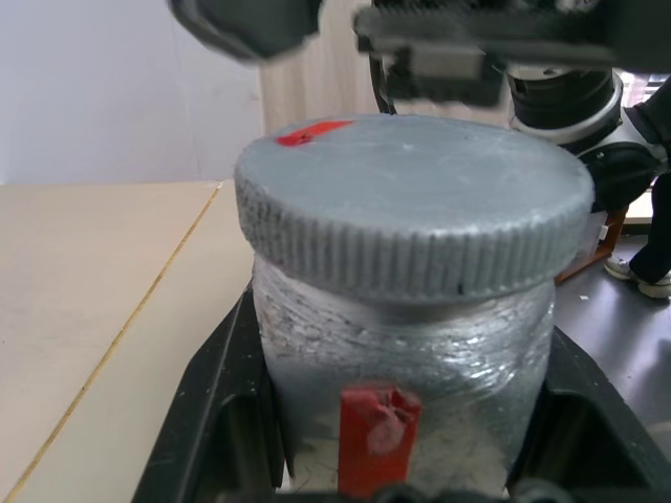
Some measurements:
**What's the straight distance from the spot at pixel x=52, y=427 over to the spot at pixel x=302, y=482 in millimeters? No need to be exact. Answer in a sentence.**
The real-world distance between the spot at pixel x=52, y=427 and the spot at pixel x=302, y=482 is approximately 276 mm.

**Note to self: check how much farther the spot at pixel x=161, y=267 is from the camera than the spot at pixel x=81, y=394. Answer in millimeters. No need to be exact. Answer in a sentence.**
The camera's distance to the spot at pixel x=161, y=267 is greater than its distance to the spot at pixel x=81, y=394 by 131 mm.

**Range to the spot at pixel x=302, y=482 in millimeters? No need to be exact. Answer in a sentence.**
From the lens, the spot at pixel x=302, y=482 is about 69 mm away.

